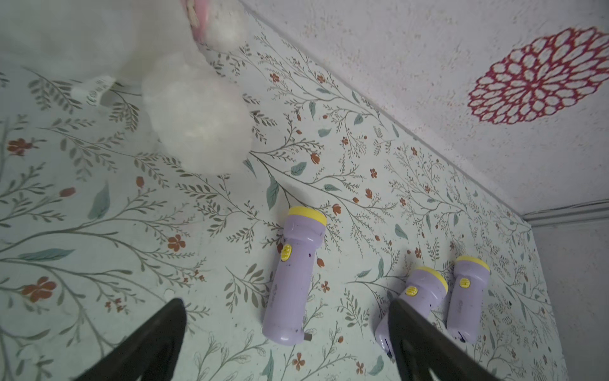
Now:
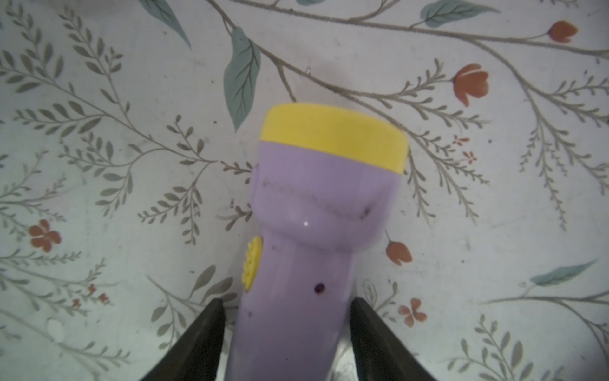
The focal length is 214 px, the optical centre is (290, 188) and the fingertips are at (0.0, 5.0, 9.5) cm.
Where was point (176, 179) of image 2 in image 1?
[244, 225]
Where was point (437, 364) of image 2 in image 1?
[334, 309]
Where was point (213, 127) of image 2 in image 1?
[261, 207]
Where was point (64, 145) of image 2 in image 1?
[197, 202]
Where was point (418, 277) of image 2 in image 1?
[326, 272]
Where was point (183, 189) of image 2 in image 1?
[247, 229]
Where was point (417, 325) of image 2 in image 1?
[327, 292]
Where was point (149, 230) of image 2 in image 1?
[230, 245]
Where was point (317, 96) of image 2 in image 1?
[296, 203]
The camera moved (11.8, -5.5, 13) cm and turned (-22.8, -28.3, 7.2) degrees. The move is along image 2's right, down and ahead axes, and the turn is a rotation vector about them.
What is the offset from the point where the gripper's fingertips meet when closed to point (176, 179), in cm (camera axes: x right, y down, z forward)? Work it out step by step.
In image 1: (244, 225)
Lens distortion: small
Without the rotation = (244, 225) rotated by (22.8, 28.3, -7.2) degrees = (353, 136)
Shift in x = 353 − 176 = 177 px
Pixels from centre = 353 − 290 = 63 px
Depth = (focal length × move right − pixels from centre × move ahead) ÷ shift = (214 × 11.8 − 63 × 13) ÷ 177 = (2525.2 − 819) ÷ 177 = 1706.2 ÷ 177 = 9.6 cm
Right of the camera = (x − centre x) × depth ÷ focal length = (176 − 290) × 9.6 ÷ 214 = -5.1 cm
Down from the camera = (y − centre y) × depth ÷ focal length = (179 − 188) × 9.6 ÷ 214 = -0.4 cm
From the fingertips = (right, down, depth) − fingertips = (-5.1, -0.4, 9.6) − (0.0, 5.0, 9.5) = (-5.1, -5.4, 0.1) cm
Between the fingers? no
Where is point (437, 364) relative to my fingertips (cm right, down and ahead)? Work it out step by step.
In image 1: (334, 309)
Lens distortion: small
Without the rotation = (334, 309) rotated by (22.8, 28.3, -7.2) degrees = (465, 215)
Shift in y = 215 − 364 = -149 px
Pixels from centre = 215 − 188 = 27 px
Depth = (focal length × move down − pixels from centre × move ahead) ÷ shift = (214 × (-5.5) − 27 × 13) ÷ (-149) = (-1177 − 351) ÷ (-149) = -1528 ÷ (-149) = 10.3 cm
Right of the camera ≈ 7.2 cm
Down from the camera ≈ 8.0 cm
From the fingertips = (right, down, depth) − fingertips = (7.2, 8.0, 10.3) − (0.0, 5.0, 9.5) = (7.2, 3.0, 0.8) cm
Between the fingers? no
